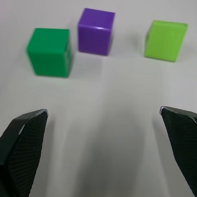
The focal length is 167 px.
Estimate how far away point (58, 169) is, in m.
0.101
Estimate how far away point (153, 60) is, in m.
0.155
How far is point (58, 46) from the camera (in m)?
0.123
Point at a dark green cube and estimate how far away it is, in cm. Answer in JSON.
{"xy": [49, 52], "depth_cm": 12.1}
